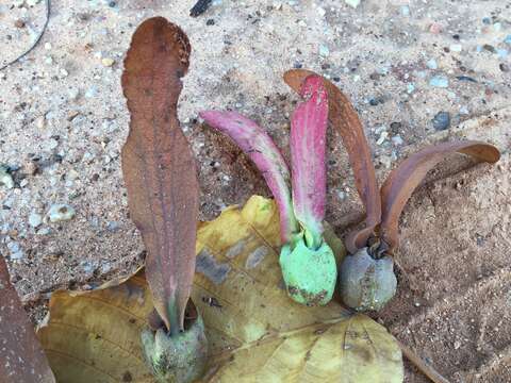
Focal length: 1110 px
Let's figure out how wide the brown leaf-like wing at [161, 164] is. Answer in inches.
1.0
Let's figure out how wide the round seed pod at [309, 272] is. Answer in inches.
0.9
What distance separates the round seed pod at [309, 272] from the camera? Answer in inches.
18.9
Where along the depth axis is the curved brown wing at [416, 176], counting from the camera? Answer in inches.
19.7
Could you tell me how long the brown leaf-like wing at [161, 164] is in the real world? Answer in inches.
4.7
